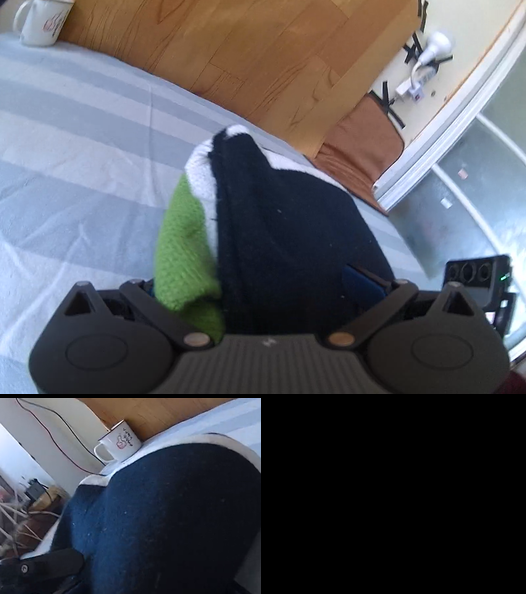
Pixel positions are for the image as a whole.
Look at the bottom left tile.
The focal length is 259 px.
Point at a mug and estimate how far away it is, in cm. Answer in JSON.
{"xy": [119, 445], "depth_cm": 62.8}
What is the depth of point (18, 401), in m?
0.708
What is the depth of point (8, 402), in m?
0.695
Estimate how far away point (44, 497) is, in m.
0.765
